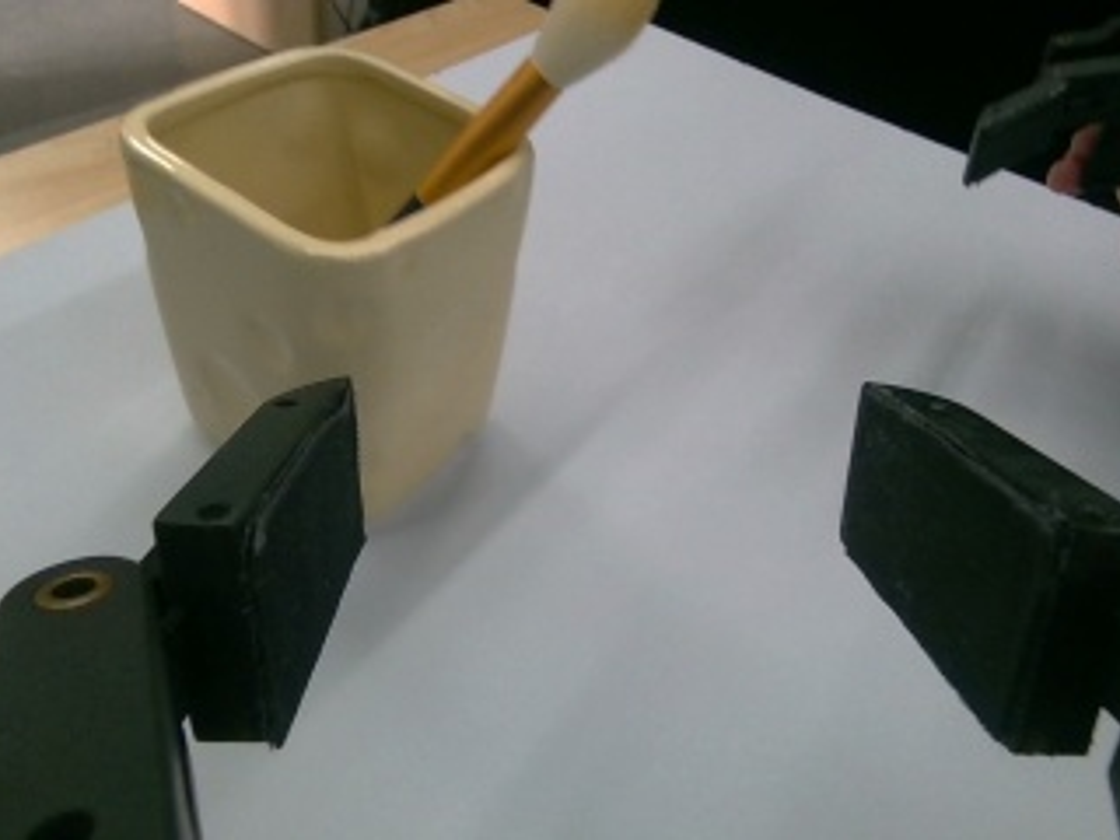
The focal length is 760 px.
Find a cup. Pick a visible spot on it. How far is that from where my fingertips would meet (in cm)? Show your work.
Where the fingertips would meet: at (596, 433), depth ≈ 11.2 cm
Cup: at (330, 264), depth ≈ 16.0 cm
Forward = object depth − fingertip depth = 16.0 − 11.2 = 4.8 cm
Right of the fingertips ≈ -5.2 cm
Down from the fingertips ≈ -3.5 cm
Total distance = √(forward² + right² + down²) = √(4.8² + (-5.2)² + (-3.5)²) = 7.9 cm
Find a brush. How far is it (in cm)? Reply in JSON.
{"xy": [533, 89], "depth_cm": 18.8}
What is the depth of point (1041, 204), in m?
0.466
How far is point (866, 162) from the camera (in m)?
0.472
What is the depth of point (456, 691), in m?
0.213
